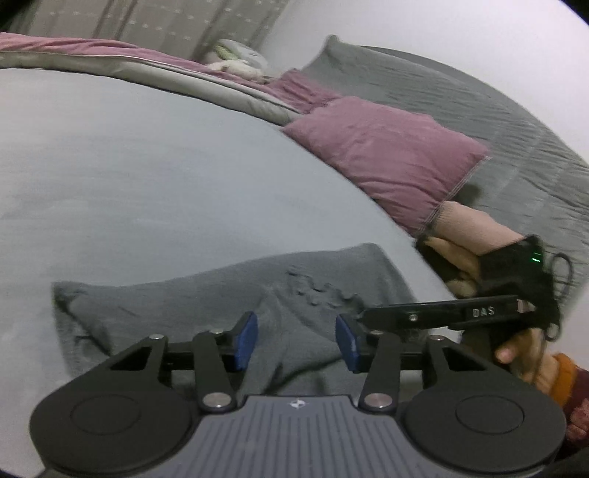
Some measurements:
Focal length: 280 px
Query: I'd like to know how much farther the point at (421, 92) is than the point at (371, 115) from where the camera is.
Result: 139 mm
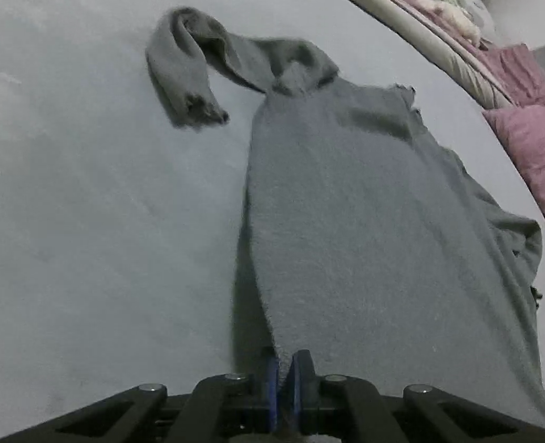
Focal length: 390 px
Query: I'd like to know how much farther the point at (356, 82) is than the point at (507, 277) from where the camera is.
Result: 143 mm
